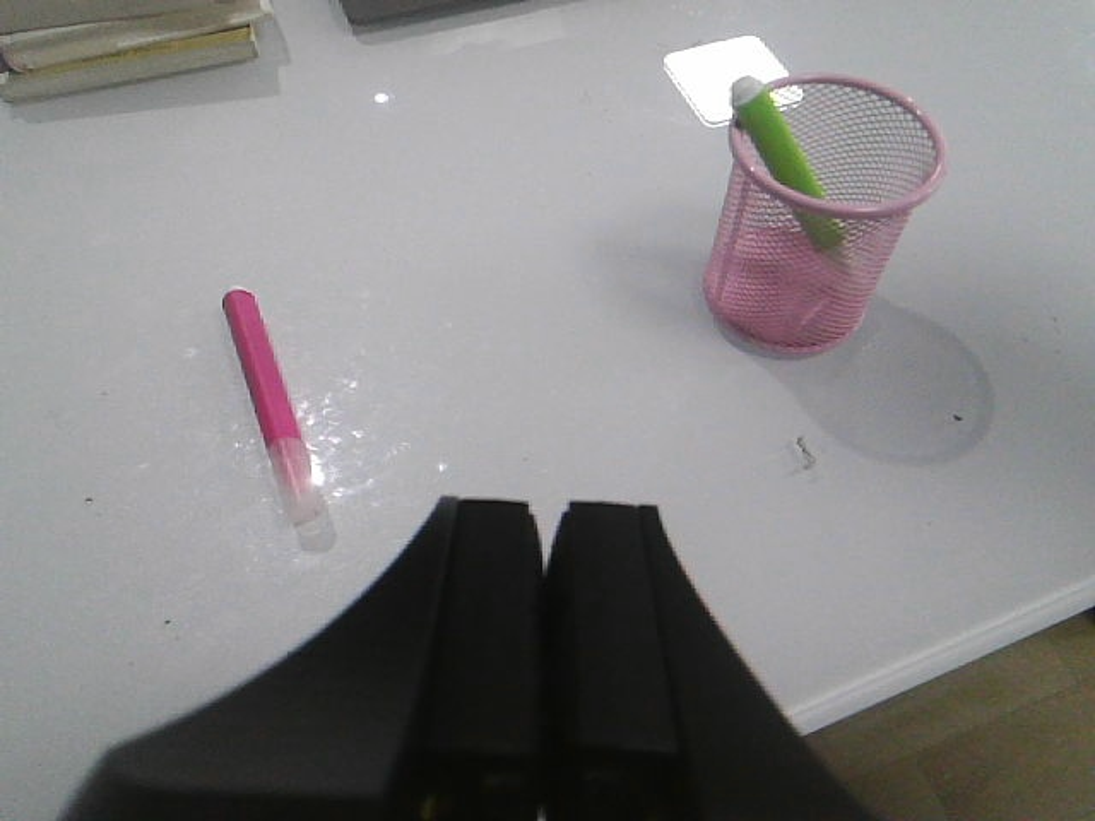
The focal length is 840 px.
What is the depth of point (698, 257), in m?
0.443
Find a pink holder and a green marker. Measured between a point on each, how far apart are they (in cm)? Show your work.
Pink holder: at (793, 295), depth ≈ 37.7 cm
Green marker: at (762, 120), depth ≈ 34.8 cm
Difference in the image plane ≈ 7.3 cm
Depth difference = 37.7 − 34.8 = 2.9 cm
Straight-line distance = √(difference in the image plane² + depth difference²) = √(7.3² + 2.9²) = 7.9 cm
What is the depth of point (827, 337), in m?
0.403
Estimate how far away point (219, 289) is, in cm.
42.9
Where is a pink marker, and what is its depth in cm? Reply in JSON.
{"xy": [301, 496], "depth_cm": 35.9}
